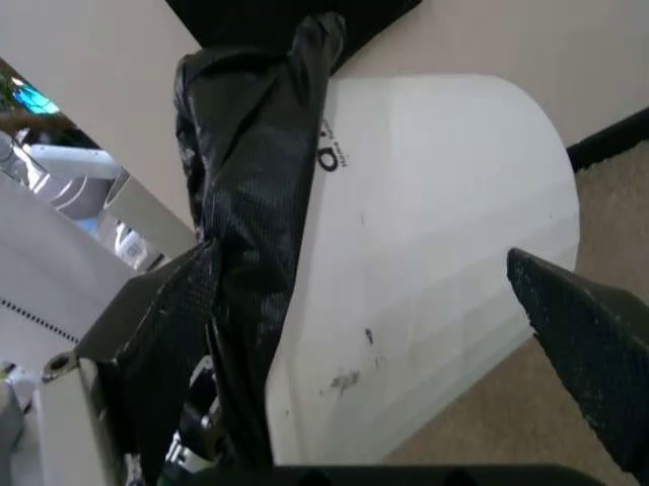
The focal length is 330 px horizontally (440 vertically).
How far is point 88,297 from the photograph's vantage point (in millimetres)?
1224

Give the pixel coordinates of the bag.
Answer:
[243, 222]

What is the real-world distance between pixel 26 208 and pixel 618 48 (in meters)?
1.629

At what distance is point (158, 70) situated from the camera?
24.84 inches

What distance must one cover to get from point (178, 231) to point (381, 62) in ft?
3.077

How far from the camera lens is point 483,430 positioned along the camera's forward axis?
557 mm

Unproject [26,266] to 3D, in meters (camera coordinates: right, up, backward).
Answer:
(-0.992, -0.060, -1.110)

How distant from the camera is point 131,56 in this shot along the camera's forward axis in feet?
2.025

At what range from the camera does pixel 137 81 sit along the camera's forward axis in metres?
0.651

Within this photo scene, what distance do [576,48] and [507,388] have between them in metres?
0.432

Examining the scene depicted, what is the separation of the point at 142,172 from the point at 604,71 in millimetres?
950

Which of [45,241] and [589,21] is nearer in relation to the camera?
[589,21]

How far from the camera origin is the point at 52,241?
3.873ft

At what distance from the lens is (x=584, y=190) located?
62.0cm

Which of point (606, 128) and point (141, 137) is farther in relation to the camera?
point (141, 137)

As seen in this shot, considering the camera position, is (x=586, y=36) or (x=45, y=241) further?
(x=45, y=241)

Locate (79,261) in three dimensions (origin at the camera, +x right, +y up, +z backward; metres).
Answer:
(-0.900, -0.051, -1.230)

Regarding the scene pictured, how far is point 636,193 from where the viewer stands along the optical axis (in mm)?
564
